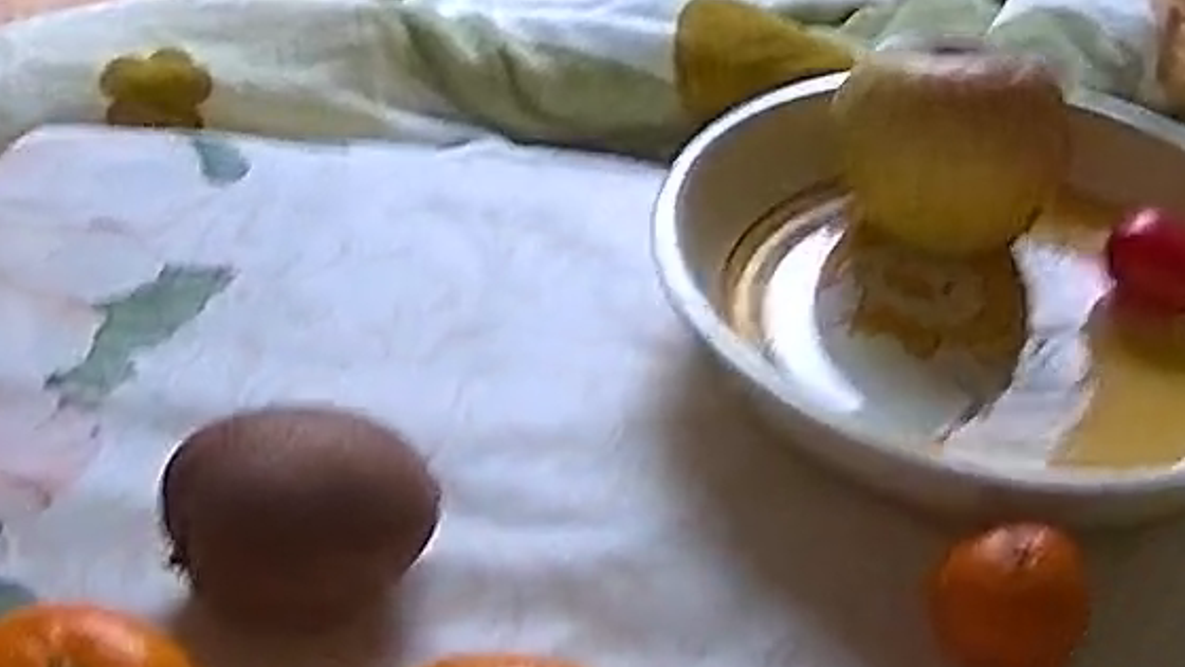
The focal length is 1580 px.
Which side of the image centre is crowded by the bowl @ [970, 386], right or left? right
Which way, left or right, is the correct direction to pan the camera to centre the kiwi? left
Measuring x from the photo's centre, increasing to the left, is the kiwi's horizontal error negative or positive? positive
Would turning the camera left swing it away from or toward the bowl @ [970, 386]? away from
